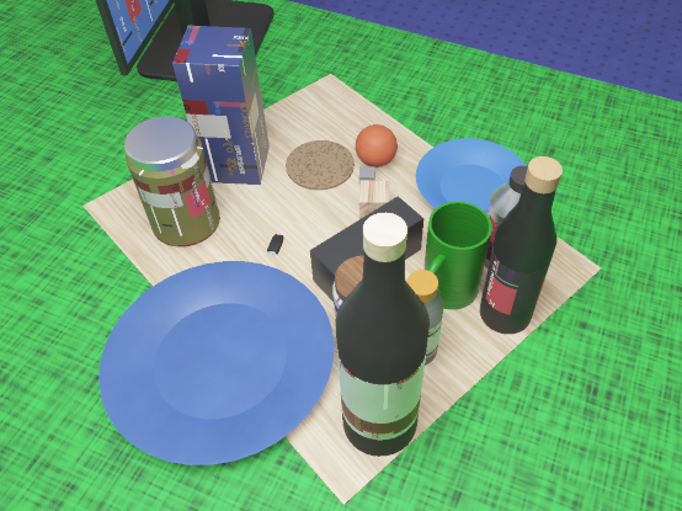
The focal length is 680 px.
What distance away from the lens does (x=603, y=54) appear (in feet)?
6.711

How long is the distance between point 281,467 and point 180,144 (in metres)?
0.353

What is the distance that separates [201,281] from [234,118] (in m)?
0.196

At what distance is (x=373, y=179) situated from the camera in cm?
88.6

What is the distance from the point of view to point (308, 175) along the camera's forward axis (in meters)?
0.910

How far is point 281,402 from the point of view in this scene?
2.309 ft

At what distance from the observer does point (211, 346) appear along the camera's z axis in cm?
75.4

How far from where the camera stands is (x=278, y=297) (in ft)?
2.567

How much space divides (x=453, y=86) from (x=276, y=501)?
65.8 cm

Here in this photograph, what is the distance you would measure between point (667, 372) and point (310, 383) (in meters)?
0.385

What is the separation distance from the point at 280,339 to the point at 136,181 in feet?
0.772

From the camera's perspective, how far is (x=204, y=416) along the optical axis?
704 mm

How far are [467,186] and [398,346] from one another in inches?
16.48

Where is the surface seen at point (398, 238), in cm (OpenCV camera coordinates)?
(3.8, -1.2, 45.5)

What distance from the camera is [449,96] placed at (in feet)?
3.324

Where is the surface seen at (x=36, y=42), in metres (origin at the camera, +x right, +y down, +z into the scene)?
(-0.485, -0.341, 1.120)

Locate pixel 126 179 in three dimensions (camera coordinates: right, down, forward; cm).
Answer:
(-28.3, -10.1, 92.5)

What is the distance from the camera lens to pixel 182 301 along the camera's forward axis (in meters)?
0.786
